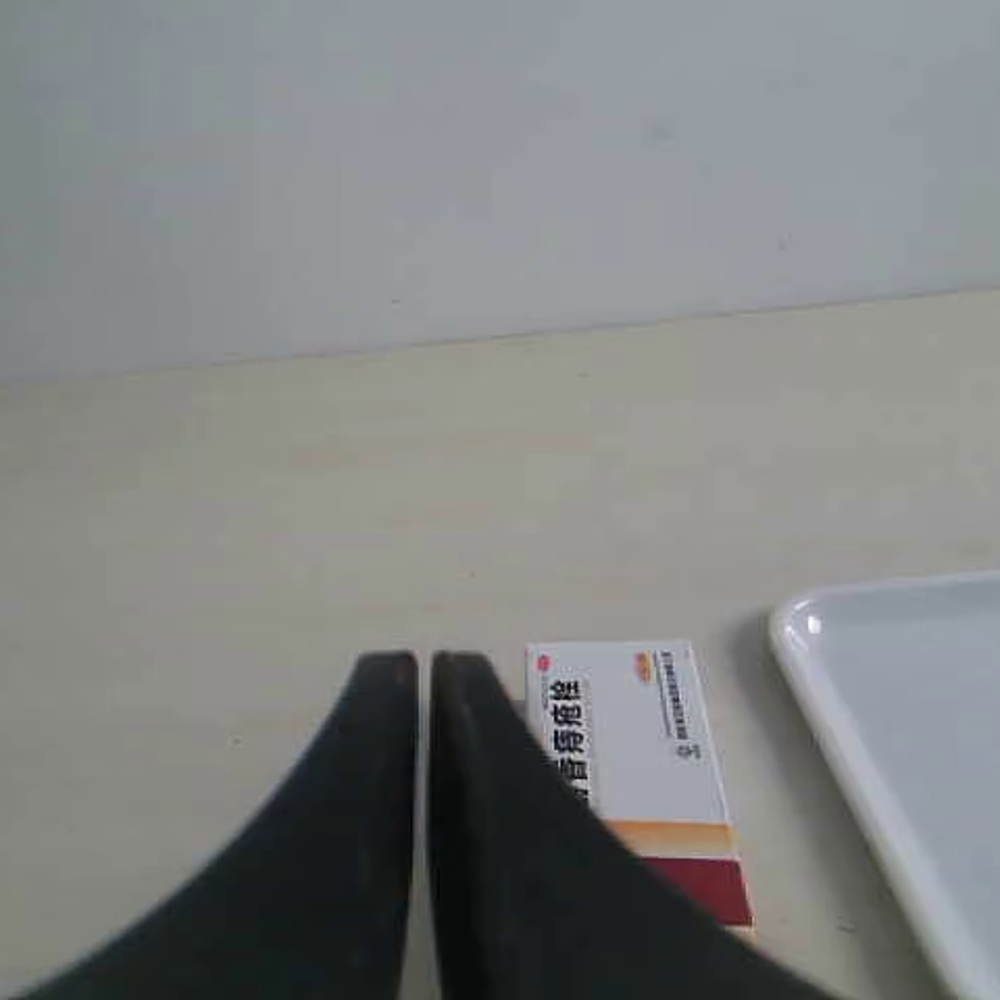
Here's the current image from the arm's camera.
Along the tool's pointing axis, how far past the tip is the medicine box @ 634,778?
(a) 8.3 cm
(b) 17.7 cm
(b) 17.7 cm
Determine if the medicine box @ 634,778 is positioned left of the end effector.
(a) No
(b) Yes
(a) No
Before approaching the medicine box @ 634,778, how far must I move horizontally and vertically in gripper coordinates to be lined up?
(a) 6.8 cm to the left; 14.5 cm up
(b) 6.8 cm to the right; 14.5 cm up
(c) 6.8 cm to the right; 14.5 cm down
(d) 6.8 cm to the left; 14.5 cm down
(c) 6.8 cm to the right; 14.5 cm down
